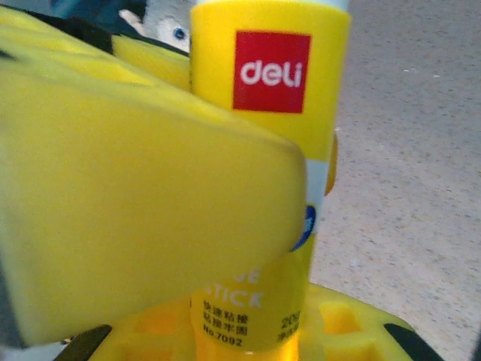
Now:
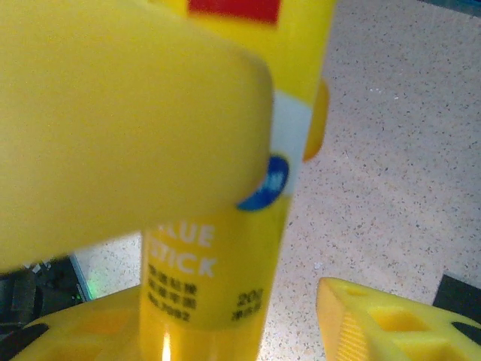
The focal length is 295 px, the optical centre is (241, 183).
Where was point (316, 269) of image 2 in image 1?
[352, 267]
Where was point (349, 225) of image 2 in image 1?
[386, 218]
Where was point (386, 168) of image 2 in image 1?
[427, 154]
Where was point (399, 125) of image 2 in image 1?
[440, 106]
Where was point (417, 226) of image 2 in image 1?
[467, 216]
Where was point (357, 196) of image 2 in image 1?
[394, 187]
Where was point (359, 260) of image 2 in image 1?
[400, 256]
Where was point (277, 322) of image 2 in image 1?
hidden
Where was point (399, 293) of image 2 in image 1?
[448, 292]
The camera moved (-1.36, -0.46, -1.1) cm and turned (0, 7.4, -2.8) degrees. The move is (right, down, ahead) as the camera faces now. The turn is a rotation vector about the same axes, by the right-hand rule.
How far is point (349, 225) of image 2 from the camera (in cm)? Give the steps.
In image 1: (386, 218)
Lens distortion: small
Without the rotation = (386, 218) rotated by (0, -7.4, 2.8) degrees = (340, 222)
Shift in x = 340 − 349 = -9 px, too small to triangulate
Depth ≈ 36.5 cm
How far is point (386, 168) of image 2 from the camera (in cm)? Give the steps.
In image 1: (427, 154)
Lens distortion: small
Without the rotation = (427, 154) rotated by (0, -7.4, 2.8) degrees = (379, 164)
Shift in x = 379 − 386 = -7 px, too small to triangulate
Depth ≈ 37.7 cm
